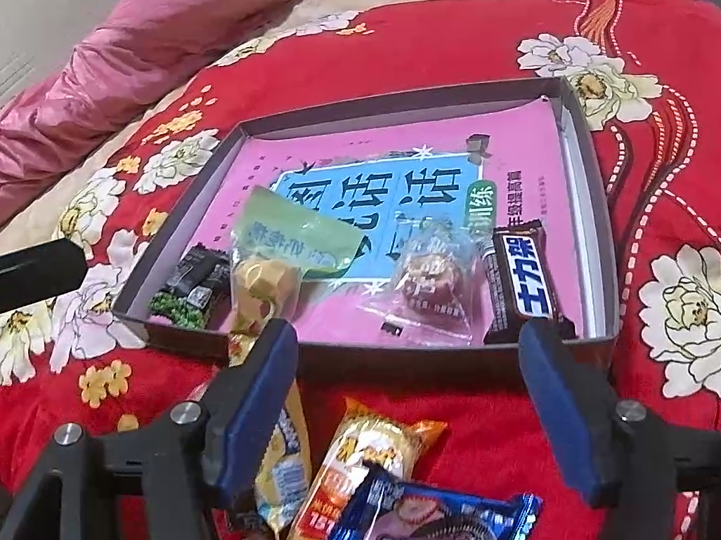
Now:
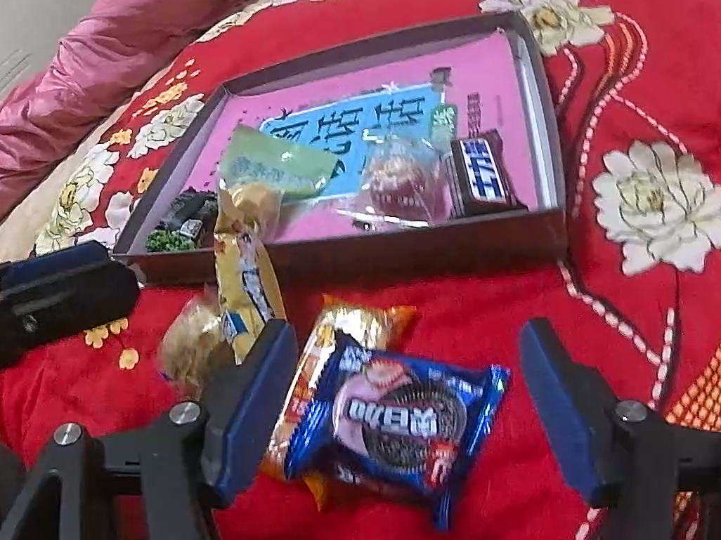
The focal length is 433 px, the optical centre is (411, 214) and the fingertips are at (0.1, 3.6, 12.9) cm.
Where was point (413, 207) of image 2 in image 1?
[451, 316]
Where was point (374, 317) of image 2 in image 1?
[401, 433]
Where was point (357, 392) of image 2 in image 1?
[387, 530]
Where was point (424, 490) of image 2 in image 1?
out of view
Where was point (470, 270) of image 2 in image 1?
[506, 386]
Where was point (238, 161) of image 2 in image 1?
[254, 227]
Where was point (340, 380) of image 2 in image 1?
[369, 514]
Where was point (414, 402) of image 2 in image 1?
[445, 537]
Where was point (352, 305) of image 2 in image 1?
[377, 414]
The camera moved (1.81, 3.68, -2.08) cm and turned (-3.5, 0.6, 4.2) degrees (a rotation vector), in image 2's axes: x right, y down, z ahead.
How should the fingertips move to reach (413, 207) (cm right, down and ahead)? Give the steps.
Same point in image 1: (451, 316)
Lens distortion: small
Without the rotation = (451, 316) rotated by (3.5, -0.6, -4.2) degrees = (452, 285)
Shift in y = 285 - 207 = 78 px
Pixels from centre = 285 - 214 = 71 px
Depth = (focal length · move down - pixels from centre · move ahead) / shift = (433 · 3.68 - 71 · (-2.08)) / 78 = (1593.44 - (-147.68)) / 78 = 1741.12 / 78 = 22.3 cm
Right of the camera = (x - centre x) · depth / focal length = (413 - 411) · 22.3 / 433 = 0.1 cm
Down from the camera = (y - centre y) · depth / focal length = (207 - 214) · 22.3 / 433 = -0.4 cm
From the fingertips = (right, down, depth) - fingertips = (0.1, -0.4, 22.3) - (0.1, 3.6, 12.9) = (0.0, -4.0, 9.4) cm
If I closed now, would that point be between the fingertips? no
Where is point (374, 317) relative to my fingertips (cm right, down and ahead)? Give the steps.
Same point in image 1: (401, 433)
Lens distortion: too large to triangulate
Depth by eye ≈ 19.6 cm
Right of the camera = (x - centre x) · depth / focal length = (374 - 411) · 19.6 / 433 = -1.7 cm
Down from the camera = (y - centre y) · depth / focal length = (317 - 214) · 19.6 / 433 = 4.7 cm
From the fingertips = (right, down, depth) - fingertips = (-1.7, 4.7, 19.6) - (0.1, 3.6, 12.9) = (-1.8, 1.1, 6.7) cm
If I closed now, would that point be between the fingertips? no
